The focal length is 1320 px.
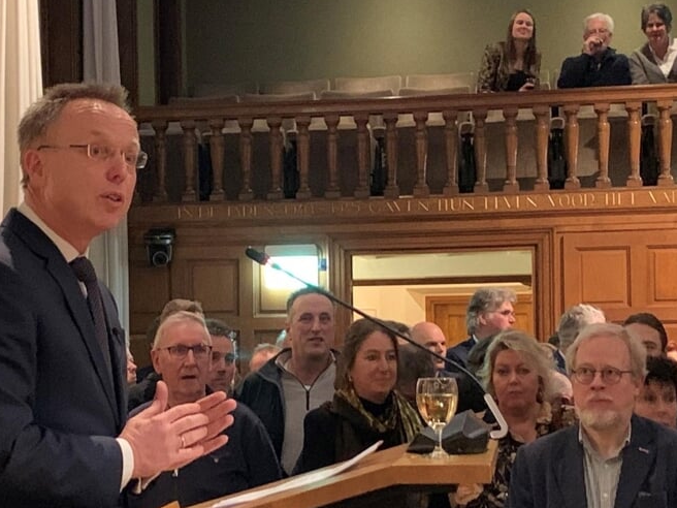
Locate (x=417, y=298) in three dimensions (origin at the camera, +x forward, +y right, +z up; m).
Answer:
(11.21, 0.67, -0.38)

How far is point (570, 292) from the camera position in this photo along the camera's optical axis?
8376 millimetres

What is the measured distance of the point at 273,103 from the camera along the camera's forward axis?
866cm

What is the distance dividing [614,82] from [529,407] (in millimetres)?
5084

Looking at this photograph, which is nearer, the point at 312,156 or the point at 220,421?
the point at 220,421

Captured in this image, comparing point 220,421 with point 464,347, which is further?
point 464,347

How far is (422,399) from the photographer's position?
9.23ft

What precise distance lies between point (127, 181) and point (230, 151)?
23.2 ft

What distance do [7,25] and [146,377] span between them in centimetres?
245

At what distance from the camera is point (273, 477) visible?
365 centimetres

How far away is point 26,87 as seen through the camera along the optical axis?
6.75m

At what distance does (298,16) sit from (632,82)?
4.22 metres

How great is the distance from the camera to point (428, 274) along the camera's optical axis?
34.2 feet

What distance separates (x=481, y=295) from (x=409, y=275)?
13.6 ft

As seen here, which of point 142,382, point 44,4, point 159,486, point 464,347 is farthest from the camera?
point 44,4

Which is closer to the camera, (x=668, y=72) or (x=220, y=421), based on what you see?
(x=220, y=421)

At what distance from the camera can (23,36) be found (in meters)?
6.78

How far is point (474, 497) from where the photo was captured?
377 cm

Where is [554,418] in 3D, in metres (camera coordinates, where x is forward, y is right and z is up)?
(4.00, 0.65, -0.49)

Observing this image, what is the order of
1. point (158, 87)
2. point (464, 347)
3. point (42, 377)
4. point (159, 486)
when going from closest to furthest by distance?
point (42, 377), point (159, 486), point (464, 347), point (158, 87)

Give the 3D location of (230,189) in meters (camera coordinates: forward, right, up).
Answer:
(8.99, -0.74, 0.44)

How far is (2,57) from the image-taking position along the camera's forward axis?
6.63m

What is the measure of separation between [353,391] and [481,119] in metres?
4.78
